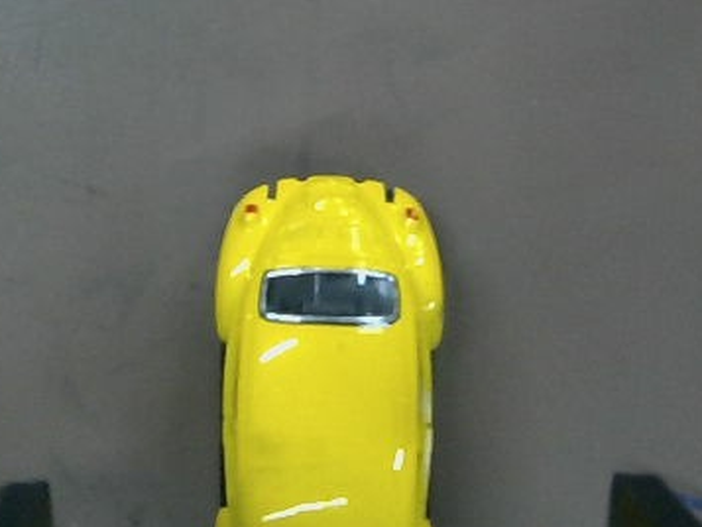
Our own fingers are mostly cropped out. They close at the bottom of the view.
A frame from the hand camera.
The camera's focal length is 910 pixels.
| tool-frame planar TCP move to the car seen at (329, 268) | 0.2 cm right and 3.8 cm up |
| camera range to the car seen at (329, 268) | 17.7 cm |
